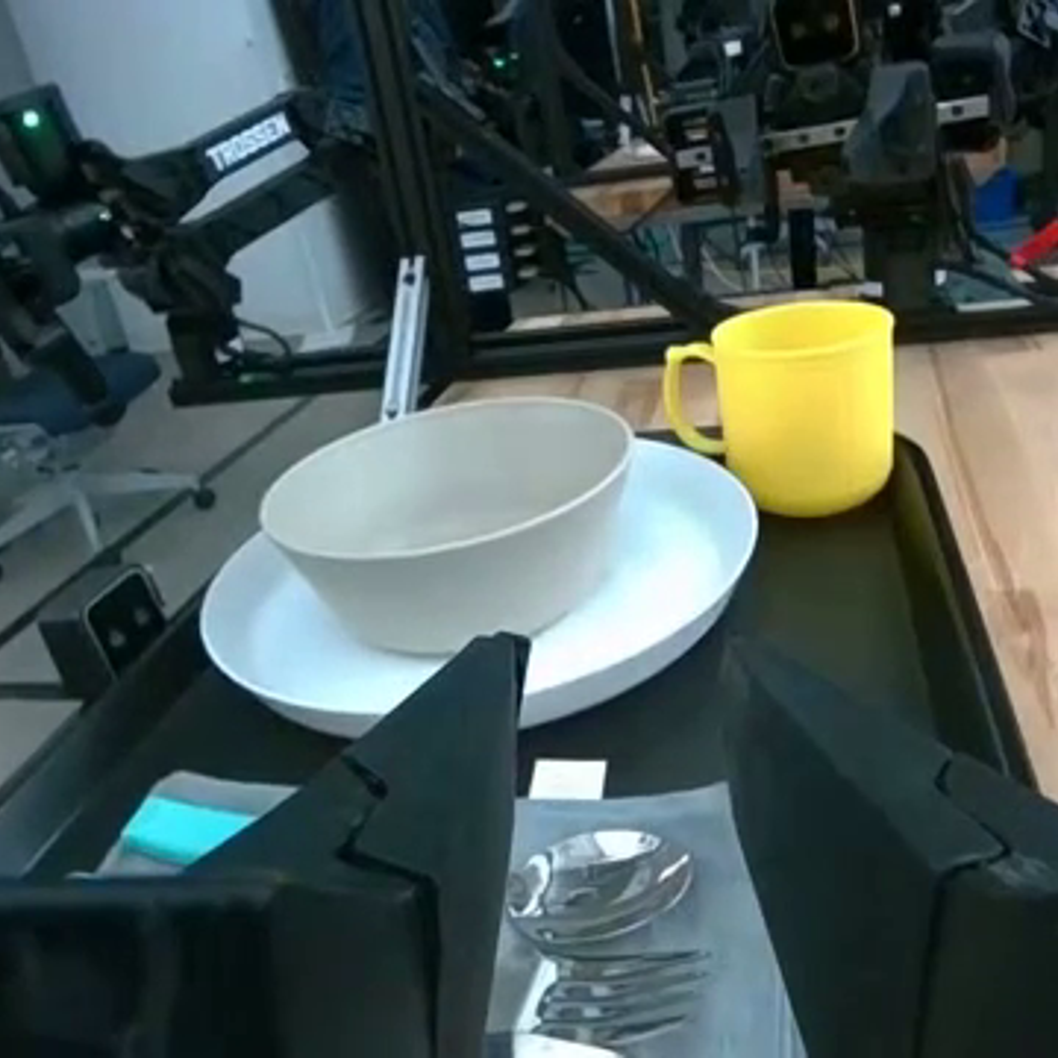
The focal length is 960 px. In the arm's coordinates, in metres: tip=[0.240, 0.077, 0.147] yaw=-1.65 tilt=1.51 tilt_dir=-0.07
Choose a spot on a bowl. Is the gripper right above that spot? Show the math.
Bowl: at (451, 512)
Where the gripper would land: below the image
Gap right in the image ≈ -0.090 m
Gap up in the image ≈ 0.371 m
Image right, in the arm's axes = (cos(yaw), sin(yaw)) = (cos(-1.65), sin(-1.65)) = (-0.079, -0.997)
Image up, in the arm's axes = (-sin(yaw), cos(yaw)) = (0.997, -0.079)
Move = gap right × image right + gap up × image up = -0.090 × (-0.079, -0.997) + 0.371 × (0.997, -0.079) = (0.377, 0.060) m
Target = tip + move = (0.240, 0.077) + (0.377, 0.060) = (0.617, 0.137) m
Distance to move = √(0.377² + 0.060²) = 0.382 m
Lined up (within 0.02 m)? 0.382 ≥ 0.02, so no
